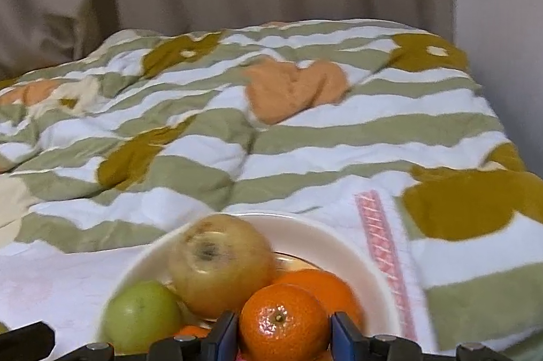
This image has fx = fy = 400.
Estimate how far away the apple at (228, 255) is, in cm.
25.2
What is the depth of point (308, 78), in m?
0.78
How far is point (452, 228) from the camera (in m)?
0.43
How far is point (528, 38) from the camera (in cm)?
69.3
